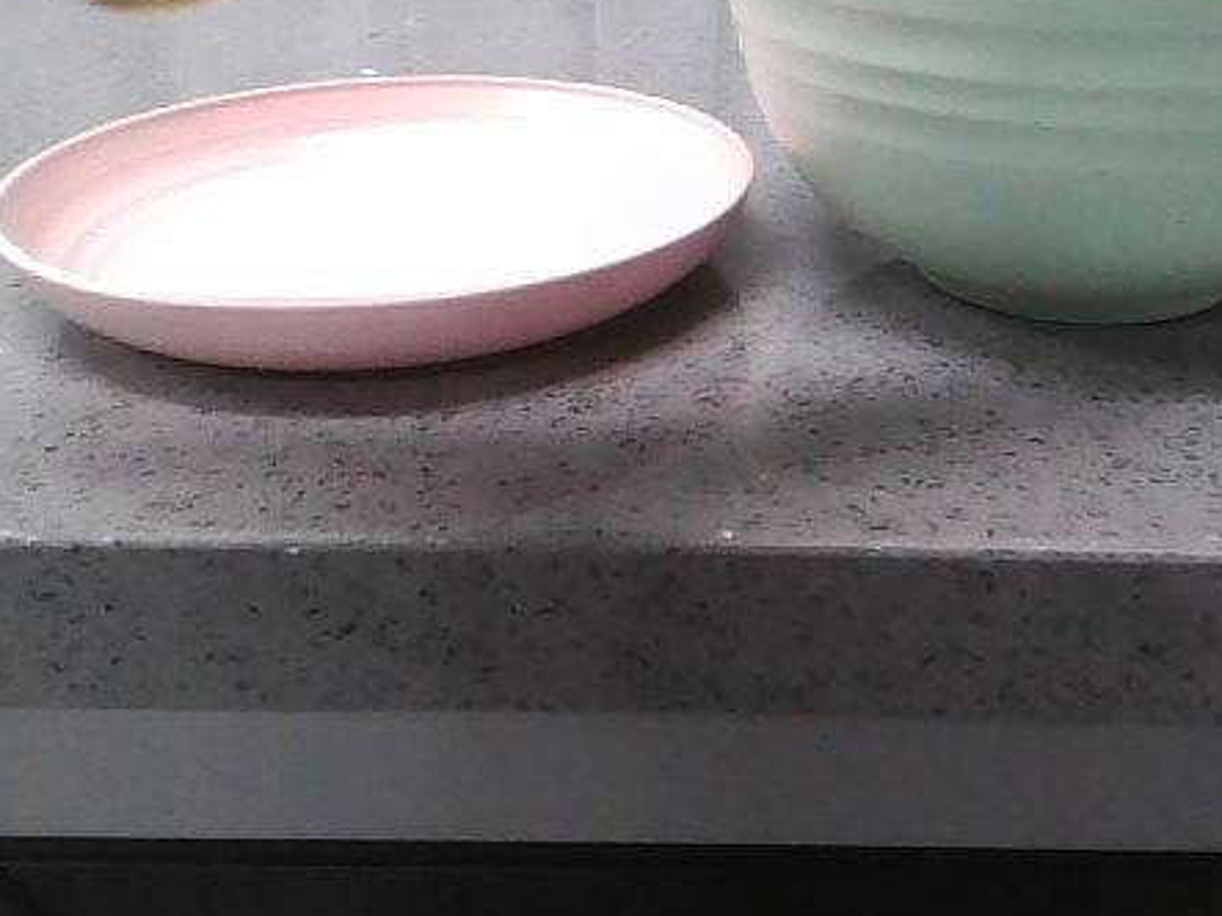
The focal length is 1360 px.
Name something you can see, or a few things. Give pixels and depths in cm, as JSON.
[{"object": "pink plate", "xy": [188, 227], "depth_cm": 40.0}, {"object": "green ribbed bowl", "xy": [1057, 89], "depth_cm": 26.7}]
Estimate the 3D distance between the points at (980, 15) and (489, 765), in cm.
18.9
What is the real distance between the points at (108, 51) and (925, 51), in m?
0.75
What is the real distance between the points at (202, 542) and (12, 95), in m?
0.74
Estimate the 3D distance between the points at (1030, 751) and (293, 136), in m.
0.30
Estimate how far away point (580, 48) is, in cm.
85.9
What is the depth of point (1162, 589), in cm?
25.3
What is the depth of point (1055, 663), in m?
0.26
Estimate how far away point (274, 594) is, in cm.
25.8
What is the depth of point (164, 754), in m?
0.30
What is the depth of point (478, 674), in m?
0.26
